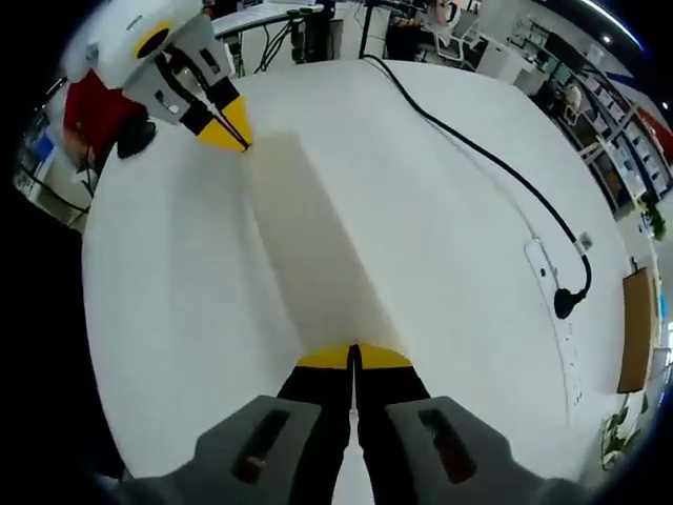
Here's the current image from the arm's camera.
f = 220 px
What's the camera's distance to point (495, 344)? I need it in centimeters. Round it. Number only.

15

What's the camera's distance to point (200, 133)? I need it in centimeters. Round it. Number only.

13

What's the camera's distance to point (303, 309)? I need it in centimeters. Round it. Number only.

15

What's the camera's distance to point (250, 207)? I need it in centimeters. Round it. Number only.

18

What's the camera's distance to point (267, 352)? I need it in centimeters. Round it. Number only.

14

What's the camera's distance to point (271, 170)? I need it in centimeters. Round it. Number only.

20

